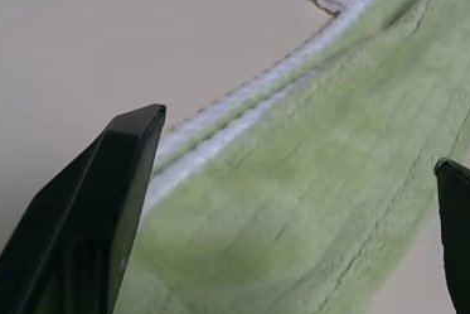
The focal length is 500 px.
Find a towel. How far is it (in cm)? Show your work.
Position in the image: (350, 157)
Endpoints: (198, 114), (408, 246)
Size in the image = √((408 − 198)² + (246 − 114)²) = 248 px
Real size ≈ 12.1 cm
Distance from the camera = focal length × real size ÷ size in the image = 500 × 12.1 ÷ 248 = 24.4 cm
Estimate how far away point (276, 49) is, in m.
0.28
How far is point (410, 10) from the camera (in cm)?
31.8
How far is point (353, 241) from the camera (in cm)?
23.5
